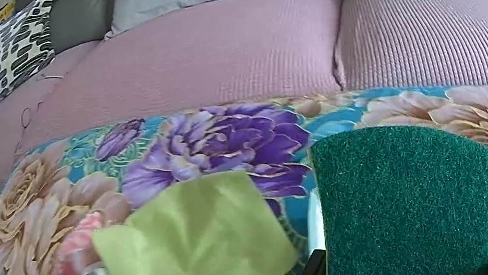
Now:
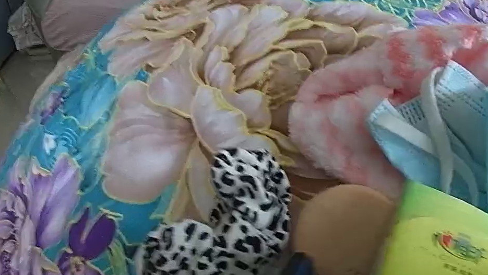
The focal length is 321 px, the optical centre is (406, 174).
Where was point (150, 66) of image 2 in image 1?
[5, 268]
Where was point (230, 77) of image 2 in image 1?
[36, 273]
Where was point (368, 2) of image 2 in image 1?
[101, 169]
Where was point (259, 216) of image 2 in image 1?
out of view
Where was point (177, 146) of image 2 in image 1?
out of view
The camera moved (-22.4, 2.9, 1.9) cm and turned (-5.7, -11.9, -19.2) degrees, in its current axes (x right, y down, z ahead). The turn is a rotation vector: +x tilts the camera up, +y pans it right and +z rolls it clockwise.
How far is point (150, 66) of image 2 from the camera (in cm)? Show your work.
Match in image 1: (5, 268)
Lens distortion: too large to triangulate
Depth by eye ≈ 19.3 cm
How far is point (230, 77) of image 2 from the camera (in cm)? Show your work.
Match in image 1: (36, 273)
Lens distortion: too large to triangulate
Depth by eye ≈ 19.8 cm
